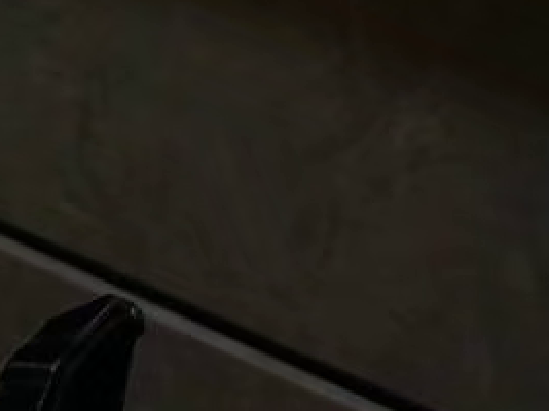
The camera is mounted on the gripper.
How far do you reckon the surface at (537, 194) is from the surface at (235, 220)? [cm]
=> 10.6
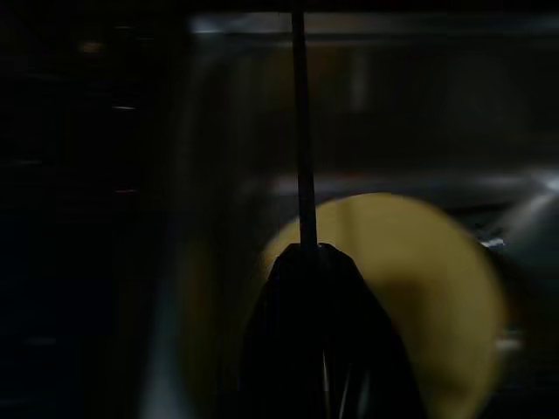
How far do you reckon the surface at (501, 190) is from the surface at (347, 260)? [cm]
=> 41.7
